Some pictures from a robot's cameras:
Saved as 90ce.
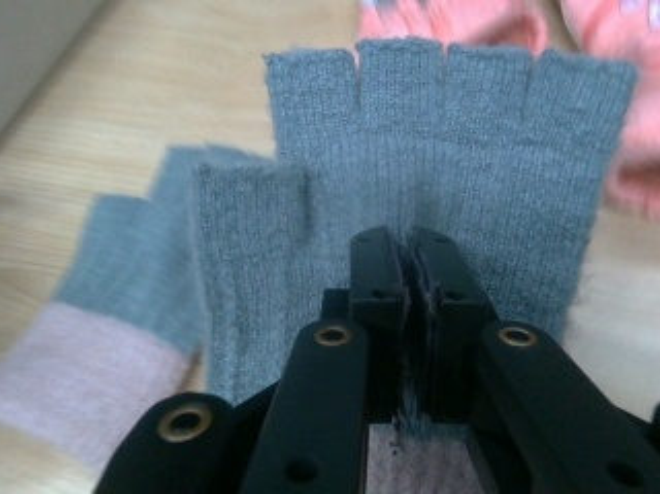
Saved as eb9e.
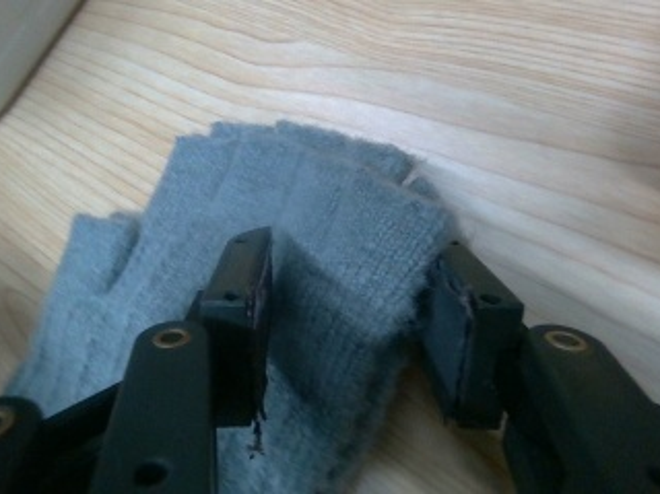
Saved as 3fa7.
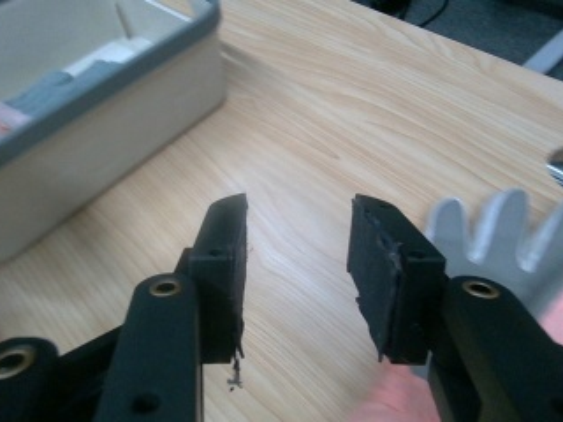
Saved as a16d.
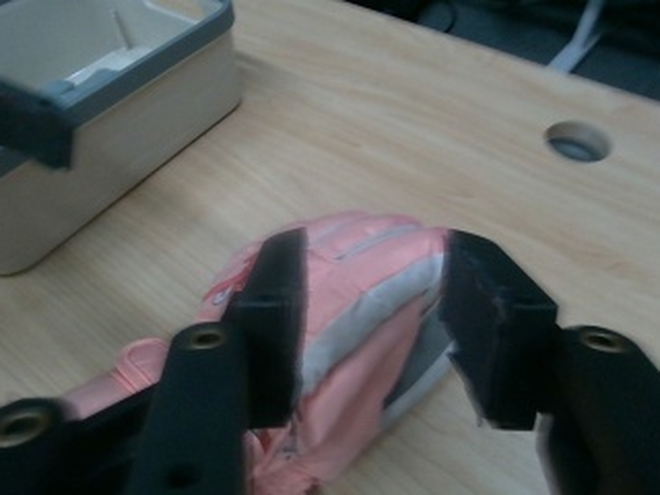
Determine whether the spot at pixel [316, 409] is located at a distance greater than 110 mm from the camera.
yes

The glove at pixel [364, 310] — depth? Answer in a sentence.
The z-distance from the camera to the glove at pixel [364, 310] is 177 mm.

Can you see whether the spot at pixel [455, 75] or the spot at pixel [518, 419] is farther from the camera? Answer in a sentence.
Of the spot at pixel [455, 75] and the spot at pixel [518, 419], the more distant from the viewpoint is the spot at pixel [455, 75].

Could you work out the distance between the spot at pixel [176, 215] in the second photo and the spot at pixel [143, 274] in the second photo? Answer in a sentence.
The vector from the spot at pixel [176, 215] in the second photo to the spot at pixel [143, 274] in the second photo has a length of 18 mm.

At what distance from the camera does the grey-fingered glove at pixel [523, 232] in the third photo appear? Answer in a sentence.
Along the camera's viewing axis, the grey-fingered glove at pixel [523, 232] in the third photo is 227 mm out.

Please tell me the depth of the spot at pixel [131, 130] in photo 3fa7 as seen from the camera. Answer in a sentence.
From where the picture was taken, the spot at pixel [131, 130] in photo 3fa7 is about 277 mm away.

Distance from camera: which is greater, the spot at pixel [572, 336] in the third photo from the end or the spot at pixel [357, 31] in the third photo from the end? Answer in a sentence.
Of the spot at pixel [572, 336] in the third photo from the end and the spot at pixel [357, 31] in the third photo from the end, the more distant from the viewpoint is the spot at pixel [357, 31] in the third photo from the end.

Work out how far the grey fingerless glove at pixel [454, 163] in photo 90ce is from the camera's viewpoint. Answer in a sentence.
The camera is separated from the grey fingerless glove at pixel [454, 163] in photo 90ce by 112 mm.

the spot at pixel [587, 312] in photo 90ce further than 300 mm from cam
no

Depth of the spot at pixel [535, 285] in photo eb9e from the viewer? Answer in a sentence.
The range from the camera to the spot at pixel [535, 285] in photo eb9e is 107 mm.

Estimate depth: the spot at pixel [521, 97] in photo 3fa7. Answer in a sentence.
The camera is separated from the spot at pixel [521, 97] in photo 3fa7 by 329 mm.

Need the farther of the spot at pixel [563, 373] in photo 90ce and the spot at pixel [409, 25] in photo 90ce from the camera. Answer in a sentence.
Between the spot at pixel [563, 373] in photo 90ce and the spot at pixel [409, 25] in photo 90ce, the greater distance from the camera belongs to the spot at pixel [409, 25] in photo 90ce.

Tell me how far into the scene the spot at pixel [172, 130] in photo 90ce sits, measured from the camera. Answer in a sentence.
The depth of the spot at pixel [172, 130] in photo 90ce is 276 mm.

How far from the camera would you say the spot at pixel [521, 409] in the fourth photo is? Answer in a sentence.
Measured from the camera, the spot at pixel [521, 409] in the fourth photo is 77 mm away.

